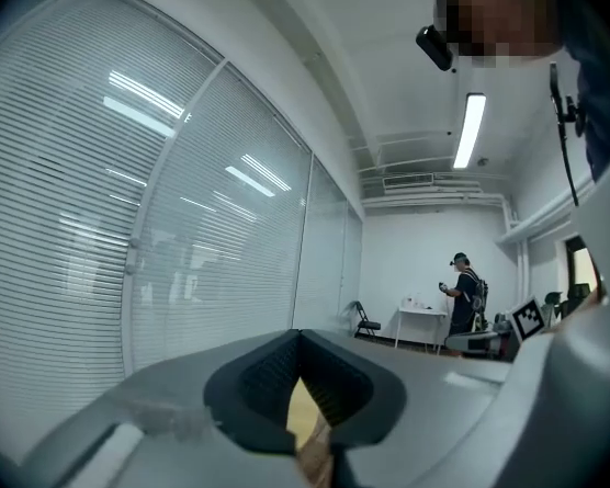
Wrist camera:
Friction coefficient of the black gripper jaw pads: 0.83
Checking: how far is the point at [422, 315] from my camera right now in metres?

~2.54 m

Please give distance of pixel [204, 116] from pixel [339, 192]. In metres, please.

~1.91 m

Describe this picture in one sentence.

A wide-angle view past dark gripper jaws shows a white room with a long wall of glass panels and blinds on the left, and a person in dark clothes and a cap standing near a white table at the far end.

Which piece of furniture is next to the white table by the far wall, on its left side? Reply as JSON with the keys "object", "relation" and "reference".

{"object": "dark folding chair", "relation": "next to", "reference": "white table"}

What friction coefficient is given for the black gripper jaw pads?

The friction coefficient given for the jaw pads is 0.83.

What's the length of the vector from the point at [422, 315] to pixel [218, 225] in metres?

~3.41 m

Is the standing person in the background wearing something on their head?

Yes, a dark cap.

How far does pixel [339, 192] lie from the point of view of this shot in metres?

~2.29 m

